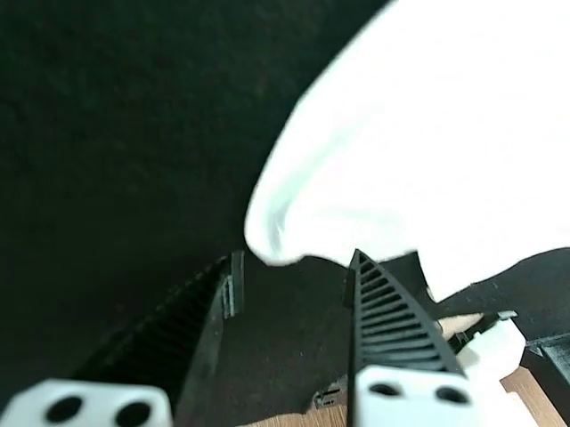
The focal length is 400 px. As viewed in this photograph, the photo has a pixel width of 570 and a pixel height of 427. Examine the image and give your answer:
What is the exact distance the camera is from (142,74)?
0.341 feet

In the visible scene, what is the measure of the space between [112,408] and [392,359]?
55 millimetres

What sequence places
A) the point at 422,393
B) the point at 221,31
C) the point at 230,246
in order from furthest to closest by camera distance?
the point at 230,246
the point at 221,31
the point at 422,393

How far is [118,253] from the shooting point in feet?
0.446

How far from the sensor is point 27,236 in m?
0.123

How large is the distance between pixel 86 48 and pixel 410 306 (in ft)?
0.331

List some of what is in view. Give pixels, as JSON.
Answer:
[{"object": "white shirt", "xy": [427, 160]}]

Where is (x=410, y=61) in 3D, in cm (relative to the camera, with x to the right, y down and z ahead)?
(3.8, -4.7, 12.3)

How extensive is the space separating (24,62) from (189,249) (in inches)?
2.89

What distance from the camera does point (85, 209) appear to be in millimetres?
123

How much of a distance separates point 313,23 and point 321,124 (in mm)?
30

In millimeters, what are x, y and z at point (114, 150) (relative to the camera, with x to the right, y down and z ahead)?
(-48, -19, 114)

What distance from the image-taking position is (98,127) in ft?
0.358

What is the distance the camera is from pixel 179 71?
10.6cm

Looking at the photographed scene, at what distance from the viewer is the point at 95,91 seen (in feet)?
0.340

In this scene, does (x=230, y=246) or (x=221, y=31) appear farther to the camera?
(x=230, y=246)

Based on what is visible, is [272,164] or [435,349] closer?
[435,349]

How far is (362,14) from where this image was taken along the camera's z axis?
110 mm
